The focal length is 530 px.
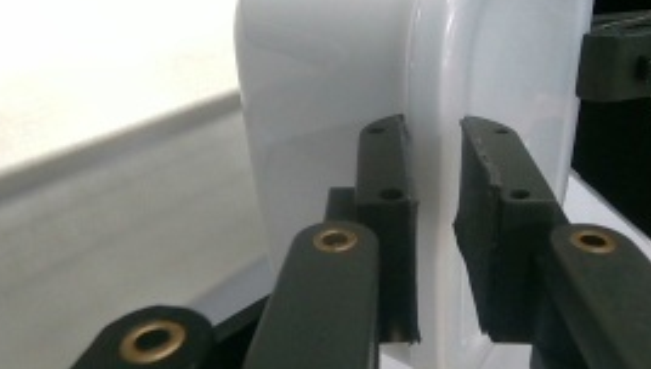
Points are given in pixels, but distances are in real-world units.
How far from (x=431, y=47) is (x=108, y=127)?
0.36m

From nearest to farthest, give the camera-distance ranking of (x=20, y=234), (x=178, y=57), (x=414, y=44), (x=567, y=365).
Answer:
(x=567, y=365)
(x=414, y=44)
(x=20, y=234)
(x=178, y=57)

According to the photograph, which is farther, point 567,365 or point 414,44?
point 414,44

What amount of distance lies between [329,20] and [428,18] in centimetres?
3.5

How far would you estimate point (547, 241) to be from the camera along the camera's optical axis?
0.244 ft

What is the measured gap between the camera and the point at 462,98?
12.8 centimetres

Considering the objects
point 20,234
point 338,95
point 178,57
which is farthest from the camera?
point 178,57

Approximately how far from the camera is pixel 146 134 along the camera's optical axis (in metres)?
0.43

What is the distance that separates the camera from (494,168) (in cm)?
8.9

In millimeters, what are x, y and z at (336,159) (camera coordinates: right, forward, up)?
(4, 163, 8)

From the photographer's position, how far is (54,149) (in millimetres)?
397

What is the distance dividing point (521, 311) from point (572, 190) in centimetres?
56.8

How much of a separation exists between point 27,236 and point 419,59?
1.033ft

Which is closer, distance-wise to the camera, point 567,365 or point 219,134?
point 567,365

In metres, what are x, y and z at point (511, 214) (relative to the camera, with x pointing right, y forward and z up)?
(0.029, 0.079, -0.005)

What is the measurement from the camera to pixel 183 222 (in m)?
0.39

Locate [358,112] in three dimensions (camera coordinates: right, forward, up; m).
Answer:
(0.009, 0.144, 0.020)

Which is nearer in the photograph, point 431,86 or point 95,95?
point 431,86

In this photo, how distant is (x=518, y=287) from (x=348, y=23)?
0.09 metres

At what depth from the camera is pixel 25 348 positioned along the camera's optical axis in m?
0.32

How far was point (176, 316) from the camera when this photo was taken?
6.7 cm

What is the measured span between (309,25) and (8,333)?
0.27m

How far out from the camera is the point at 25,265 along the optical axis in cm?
34.2
